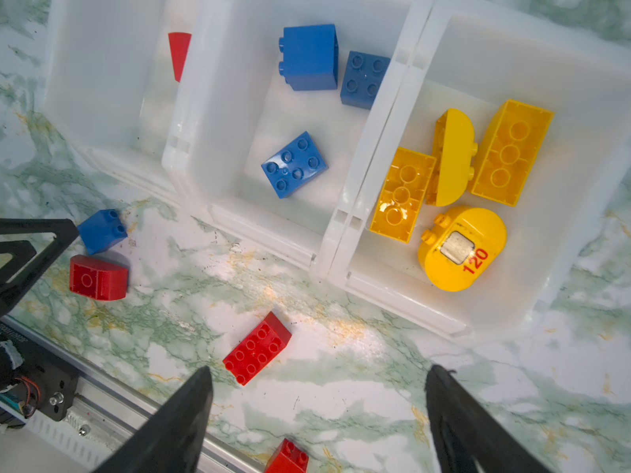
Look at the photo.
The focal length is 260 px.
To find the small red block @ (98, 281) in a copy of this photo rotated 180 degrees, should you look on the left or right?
right
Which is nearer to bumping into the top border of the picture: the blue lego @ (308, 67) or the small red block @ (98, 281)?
the blue lego
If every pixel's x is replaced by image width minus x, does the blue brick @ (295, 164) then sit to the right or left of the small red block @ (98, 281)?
left
